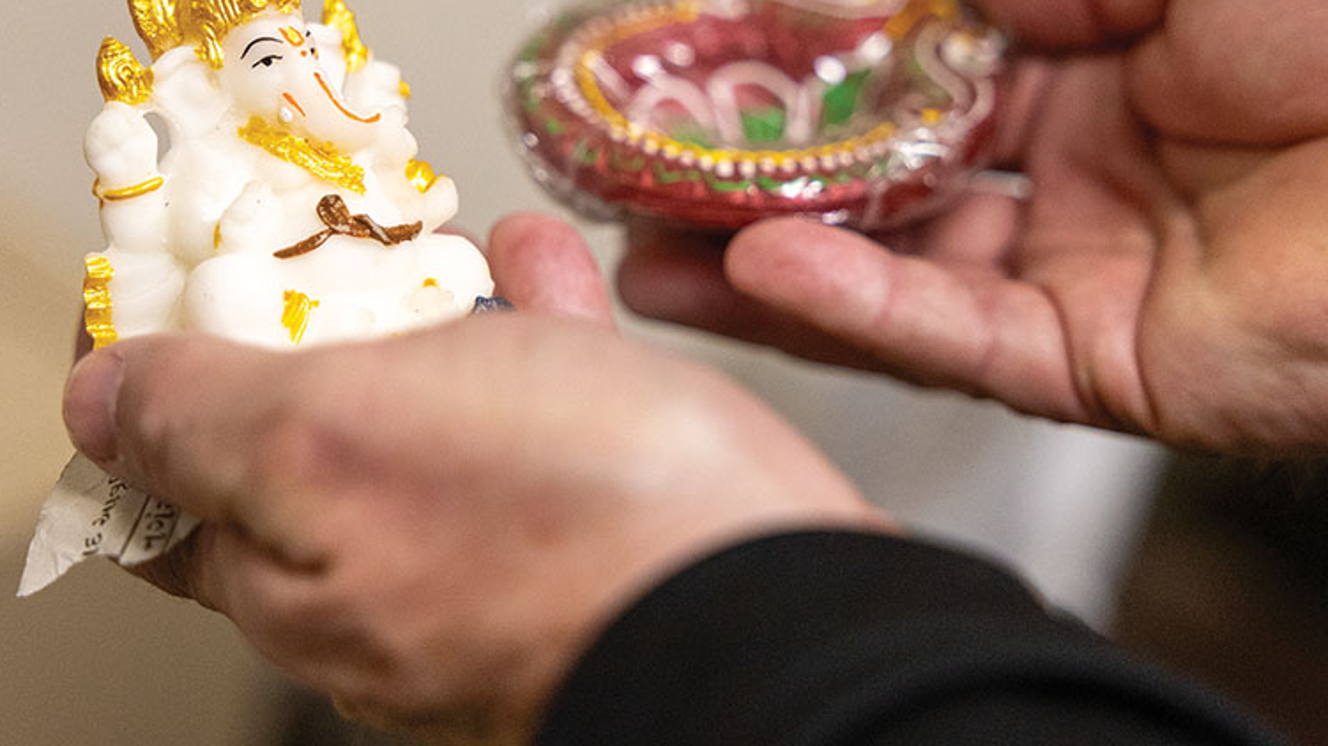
| measured depth of the paper label @ (98, 525) | 264 millimetres |
| measured depth of the spot at (515, 439) | 225 millimetres |
| measured depth of the spot at (665, 393) | 230 millimetres |
| measured depth of the spot at (221, 453) | 236 millimetres |
| measured depth of the spot at (441, 589) | 230 millimetres |
| Euclidean distance the paper label @ (98, 525) to the spot at (665, 393) | 88 millimetres |
| 3D dist the spot at (515, 439) to the spot at (221, 453) | 39 millimetres |
